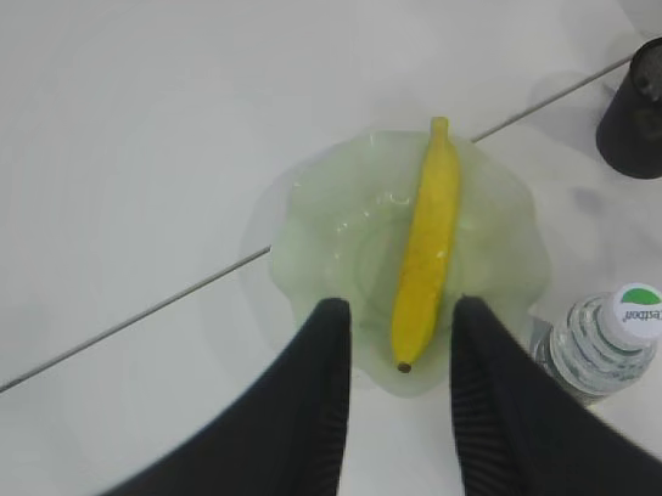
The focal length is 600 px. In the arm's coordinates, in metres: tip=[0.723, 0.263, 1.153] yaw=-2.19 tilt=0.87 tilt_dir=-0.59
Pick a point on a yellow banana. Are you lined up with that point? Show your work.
Yellow banana: pixel (431, 237)
Going straight down, the gripper lands at: (406, 466)
Offset right in the image ≈ 0.021 m
Offset up in the image ≈ 0.169 m
Image right, in the arm's axes = (cos(yaw), sin(yaw)) = (cos(-2.19), sin(-2.19)) = (-0.580, -0.814)
Image up, in the arm's axes = (-sin(yaw), cos(yaw)) = (0.814, -0.580)
Move = offset right × image right + offset up × image up = 0.021 × (-0.580, -0.814) + 0.169 × (0.814, -0.580) = (0.125, -0.115) m
Target = tip + move = (0.723, 0.263) + (0.125, -0.115) = (0.848, 0.148) m
Length of the move = √(0.125² + (-0.115)²) = 0.170 m
Lined up (within 0.02 m)? 0.170 ≥ 0.02, so no
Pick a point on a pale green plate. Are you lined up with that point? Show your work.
Pale green plate: pixel (338, 246)
Going straight down, the gripper lands at: (406, 466)
Offset right in the image ≈ -0.059 m
Offset up in the image ≈ 0.173 m
Image right, in the arm's axes = (cos(yaw), sin(yaw)) = (cos(-2.19), sin(-2.19)) = (-0.580, -0.814)
Image up, in the arm's axes = (-sin(yaw), cos(yaw)) = (0.814, -0.580)
Move = offset right × image right + offset up × image up = -0.059 × (-0.580, -0.814) + 0.173 × (0.814, -0.580) = (0.175, -0.052) m
Target = tip + move = (0.723, 0.263) + (0.175, -0.052) = (0.898, 0.211) m
Length of the move = √(0.175² + (-0.052)²) = 0.183 m
Lined up (within 0.02 m)? 0.183 ≥ 0.02, so no
